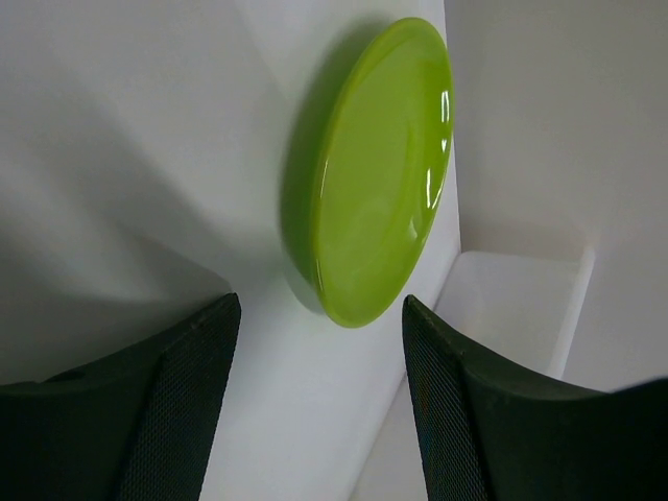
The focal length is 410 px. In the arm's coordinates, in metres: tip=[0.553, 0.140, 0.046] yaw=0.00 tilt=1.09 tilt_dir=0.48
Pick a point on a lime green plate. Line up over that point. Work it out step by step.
Lime green plate: pixel (388, 136)
Where the gripper would land: (260, 281)
Gap right in the image ~ 0.094 m
Gap up in the image ~ 0.042 m
Image right, in the arm's axes = (cos(yaw), sin(yaw)) = (cos(0.00), sin(0.00)) = (1.000, 0.000)
Image up, in the arm's axes = (-sin(yaw), cos(yaw)) = (0.000, 1.000)
Move = gap right * image right + gap up * image up = 0.094 * (1.000, 0.000) + 0.042 * (0.000, 1.000) = (0.094, 0.042) m
Goal = tip + move = (0.553, 0.140) + (0.094, 0.042) = (0.647, 0.182) m
Distance to move = sqrt(0.094**2 + 0.042**2) = 0.103 m
Lined up to begin with (within 0.02 m)? 0.103 >= 0.02, so no
